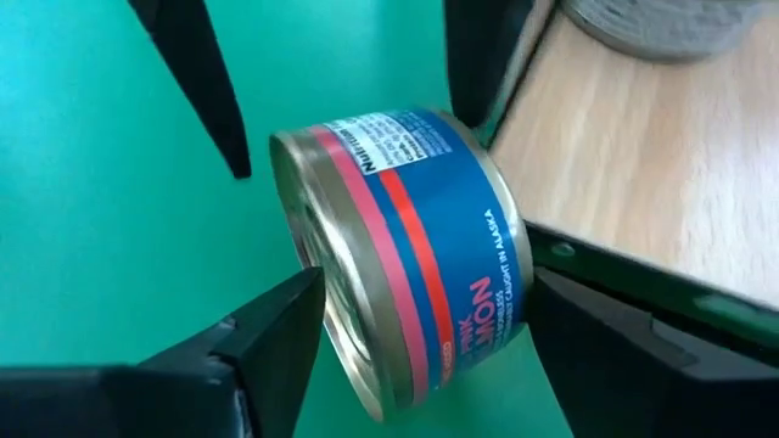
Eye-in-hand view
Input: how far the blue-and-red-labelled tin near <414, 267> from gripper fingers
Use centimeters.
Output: 2.4
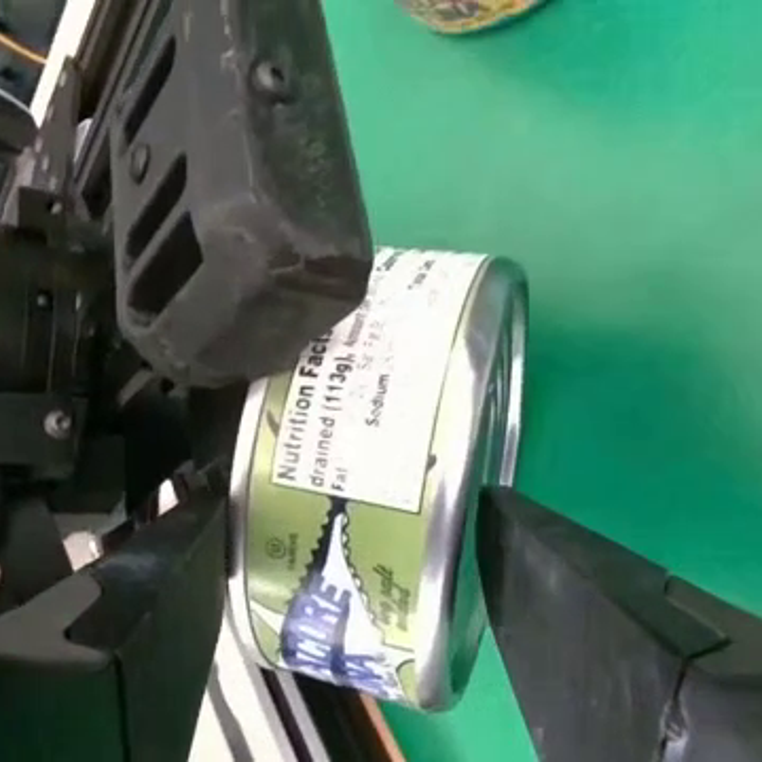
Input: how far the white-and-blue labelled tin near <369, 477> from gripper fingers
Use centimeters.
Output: 1.3
